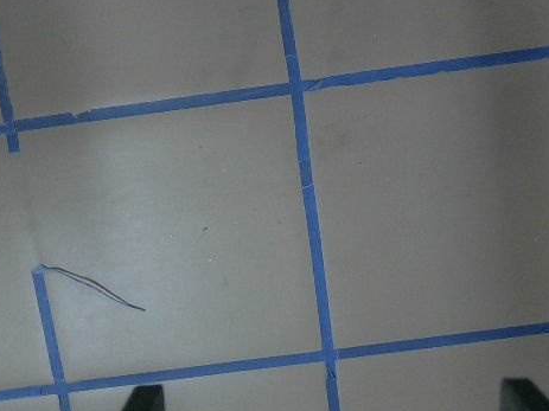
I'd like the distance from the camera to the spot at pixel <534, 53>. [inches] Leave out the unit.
17.8
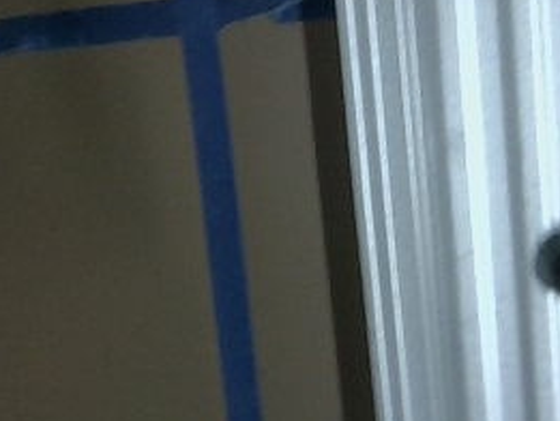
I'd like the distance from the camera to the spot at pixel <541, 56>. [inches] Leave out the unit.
10.4
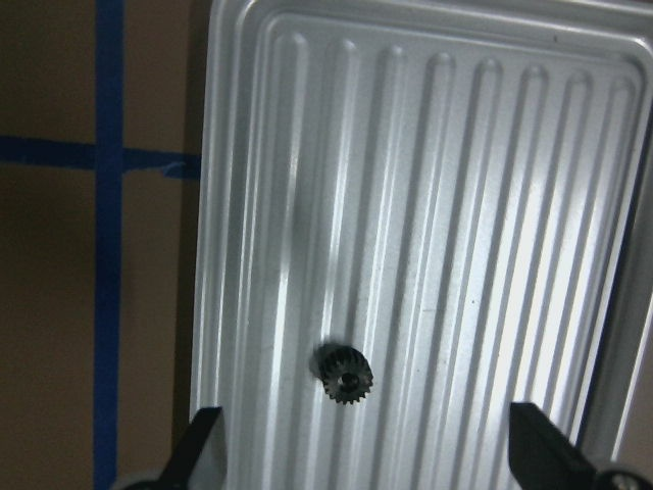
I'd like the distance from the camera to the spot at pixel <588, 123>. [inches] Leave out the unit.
8.0
